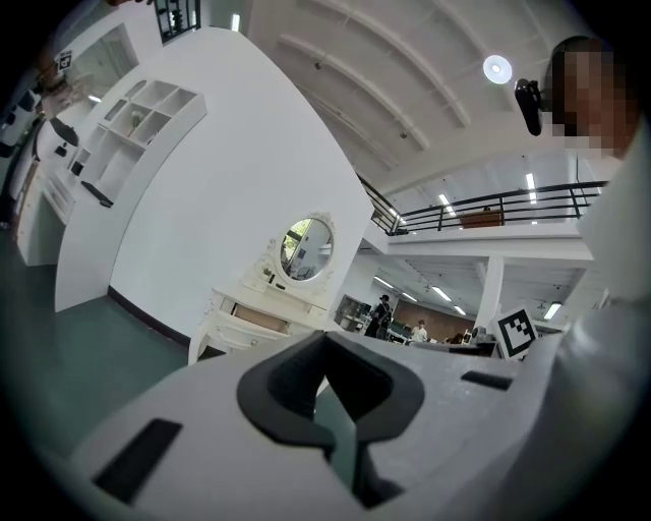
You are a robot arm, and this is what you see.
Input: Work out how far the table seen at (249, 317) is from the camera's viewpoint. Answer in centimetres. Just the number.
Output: 83.4
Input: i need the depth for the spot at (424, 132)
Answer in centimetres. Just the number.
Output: 359.5
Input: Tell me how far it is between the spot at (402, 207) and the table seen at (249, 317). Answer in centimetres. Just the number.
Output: 698.0
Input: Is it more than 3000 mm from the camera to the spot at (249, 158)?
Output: No
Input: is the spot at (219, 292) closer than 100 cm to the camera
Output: Yes
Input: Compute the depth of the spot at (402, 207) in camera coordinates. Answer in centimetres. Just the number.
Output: 608.9
